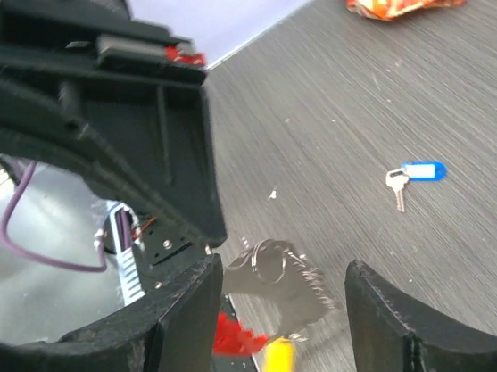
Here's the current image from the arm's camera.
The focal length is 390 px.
If the image is split into two equal columns numbered 0 and 1 from the right, which holds the tag at <424, 171>, column 0 or column 1? column 0
In 'from the camera, the tag at <424, 171> is on the ___ of the yellow-orange key at <279, 350>', which option is incorrect, left or right? left
